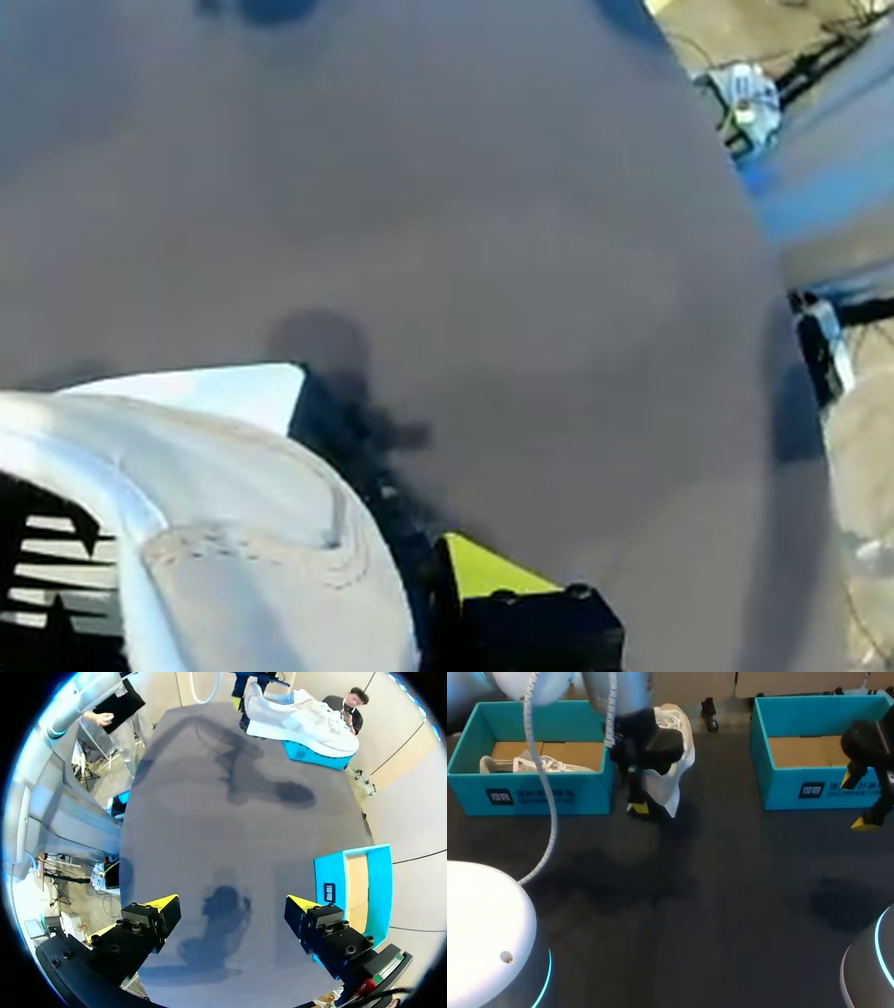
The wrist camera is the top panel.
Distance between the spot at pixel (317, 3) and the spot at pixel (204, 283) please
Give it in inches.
Roughly 10.3 inches.
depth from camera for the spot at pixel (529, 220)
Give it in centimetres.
Looks like 40.9 centimetres.
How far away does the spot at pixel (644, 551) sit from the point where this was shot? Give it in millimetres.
Approximately 392 millimetres.
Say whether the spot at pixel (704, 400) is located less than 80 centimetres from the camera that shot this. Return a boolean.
True
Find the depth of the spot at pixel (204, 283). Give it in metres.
0.354 metres.
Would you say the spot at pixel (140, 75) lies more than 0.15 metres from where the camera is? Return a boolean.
True
